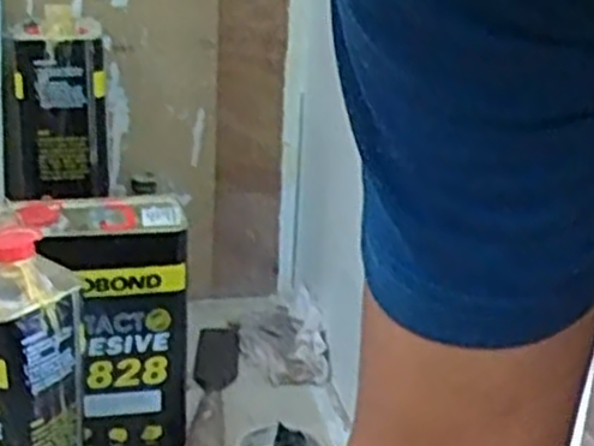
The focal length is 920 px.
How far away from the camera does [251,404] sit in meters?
0.979

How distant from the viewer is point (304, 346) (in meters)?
1.055

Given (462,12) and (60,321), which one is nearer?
(462,12)

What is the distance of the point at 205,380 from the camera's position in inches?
40.45

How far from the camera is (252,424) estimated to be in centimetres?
93.4

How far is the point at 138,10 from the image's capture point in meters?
1.027

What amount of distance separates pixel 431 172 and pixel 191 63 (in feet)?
2.837

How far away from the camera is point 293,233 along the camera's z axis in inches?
45.82

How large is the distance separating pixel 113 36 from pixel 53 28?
0.136 meters

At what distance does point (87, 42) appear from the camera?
87.2 cm

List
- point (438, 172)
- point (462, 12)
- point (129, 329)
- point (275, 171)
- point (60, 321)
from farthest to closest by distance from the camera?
point (275, 171)
point (129, 329)
point (60, 321)
point (438, 172)
point (462, 12)

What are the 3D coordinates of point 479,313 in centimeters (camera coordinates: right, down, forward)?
(5.3, 2.6, 27.0)

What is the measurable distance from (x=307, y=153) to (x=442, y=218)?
0.862 m

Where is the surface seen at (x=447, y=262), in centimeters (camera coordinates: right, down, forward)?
(4.3, 1.1, 26.6)

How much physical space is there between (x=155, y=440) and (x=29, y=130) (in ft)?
1.077

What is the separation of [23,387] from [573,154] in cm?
52.5

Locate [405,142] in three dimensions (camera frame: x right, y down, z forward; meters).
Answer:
(0.030, -0.023, 0.260)

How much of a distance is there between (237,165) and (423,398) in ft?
2.925

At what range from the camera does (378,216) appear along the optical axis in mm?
277

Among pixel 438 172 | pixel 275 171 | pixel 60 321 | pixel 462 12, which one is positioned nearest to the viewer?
pixel 462 12

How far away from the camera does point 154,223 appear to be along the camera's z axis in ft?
2.718

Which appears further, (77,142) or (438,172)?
(77,142)

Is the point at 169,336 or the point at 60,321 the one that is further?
the point at 169,336
